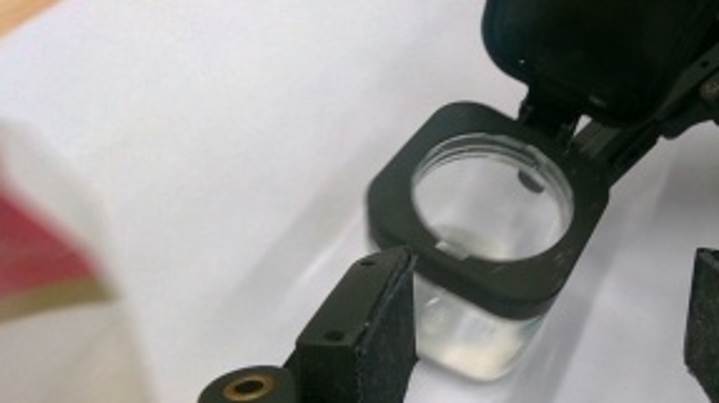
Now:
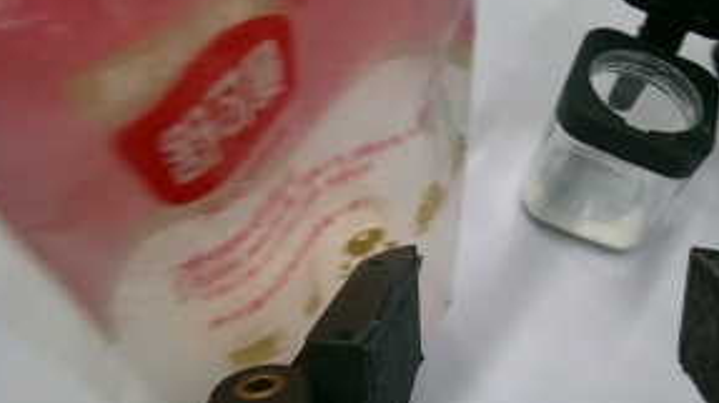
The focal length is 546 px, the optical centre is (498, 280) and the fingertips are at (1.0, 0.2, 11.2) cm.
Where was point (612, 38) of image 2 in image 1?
[478, 116]
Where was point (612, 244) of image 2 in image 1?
[481, 374]
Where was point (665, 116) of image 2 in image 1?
[536, 218]
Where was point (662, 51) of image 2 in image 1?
[543, 137]
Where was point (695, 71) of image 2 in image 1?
[575, 165]
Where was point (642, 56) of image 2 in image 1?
[514, 142]
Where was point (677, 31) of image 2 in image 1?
[567, 112]
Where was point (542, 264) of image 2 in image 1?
[416, 386]
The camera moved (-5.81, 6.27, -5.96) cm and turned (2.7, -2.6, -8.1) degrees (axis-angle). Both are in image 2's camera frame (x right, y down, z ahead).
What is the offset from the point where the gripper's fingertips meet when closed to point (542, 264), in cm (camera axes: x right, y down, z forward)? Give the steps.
Match in image 1: (416, 386)
Lens distortion: small
With the camera's turn undone = (416, 386) rotated by (-2.7, 2.6, 8.1) degrees = (424, 401)
Disparity in y = 401 - 264 = 137 px
Pixels from centre = 401 - 280 = 121 px
Depth = (focal length * move down - pixels from centre * move ahead) / disparity = (546 * 6.27 - 121 * (-5.96)) / 137 = (3423.42 - (-721.16)) / 137 = 4144.58 / 137 = 30.3 cm
Right of the camera = (x - centre x) * depth / focal length = (542 - 498) * 30.3 / 546 = 2.4 cm
Down from the camera = (y - centre y) * depth / focal length = (264 - 280) * 30.3 / 546 = -0.9 cm
Offset = (right, down, depth) - fingertips = (2.4, -0.9, 30.3) - (1.0, 0.2, 11.2) = (1.4, -1.1, 19.1) cm
Between the fingers? no
